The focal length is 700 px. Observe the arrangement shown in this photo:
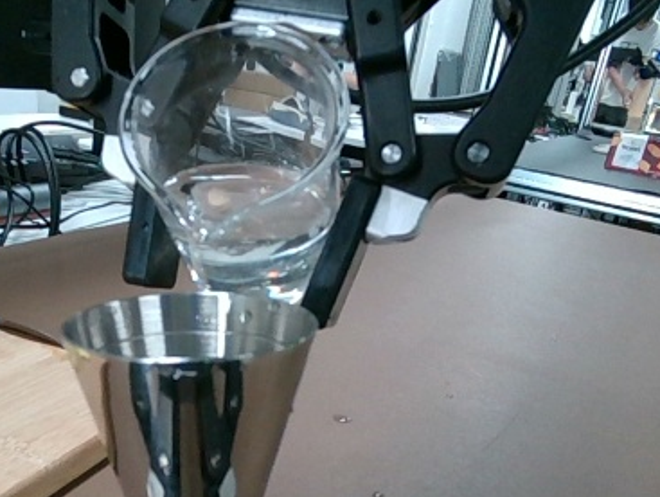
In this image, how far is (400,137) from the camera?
0.194 metres

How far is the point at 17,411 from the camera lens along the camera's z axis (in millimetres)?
316

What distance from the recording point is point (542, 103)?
200mm

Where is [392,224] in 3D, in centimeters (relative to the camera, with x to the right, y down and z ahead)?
(1.7, -0.6, 19.8)

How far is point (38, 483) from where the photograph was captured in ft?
0.903

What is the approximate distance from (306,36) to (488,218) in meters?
0.970

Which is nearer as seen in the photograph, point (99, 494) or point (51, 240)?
point (99, 494)

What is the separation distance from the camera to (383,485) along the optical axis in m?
0.353

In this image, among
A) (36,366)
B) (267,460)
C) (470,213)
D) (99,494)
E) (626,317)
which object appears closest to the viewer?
(267,460)

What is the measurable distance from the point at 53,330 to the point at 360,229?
0.324 meters

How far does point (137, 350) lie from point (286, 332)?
0.097ft

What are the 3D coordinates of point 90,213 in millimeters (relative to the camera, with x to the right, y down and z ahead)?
(-273, -40, 774)

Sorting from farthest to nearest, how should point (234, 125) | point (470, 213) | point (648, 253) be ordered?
point (470, 213), point (648, 253), point (234, 125)

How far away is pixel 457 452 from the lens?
0.399m

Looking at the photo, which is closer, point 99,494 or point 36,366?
point 99,494

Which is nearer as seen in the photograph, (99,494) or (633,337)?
(99,494)

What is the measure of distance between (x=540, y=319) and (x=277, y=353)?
23.59 inches

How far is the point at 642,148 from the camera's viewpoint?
2394mm

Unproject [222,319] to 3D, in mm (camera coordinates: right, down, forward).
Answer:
(-22, 15, 141)

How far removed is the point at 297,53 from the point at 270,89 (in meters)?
0.011

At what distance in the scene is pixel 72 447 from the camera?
29.8 centimetres

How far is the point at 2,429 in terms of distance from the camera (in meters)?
0.299

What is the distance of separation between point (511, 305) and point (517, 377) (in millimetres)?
186
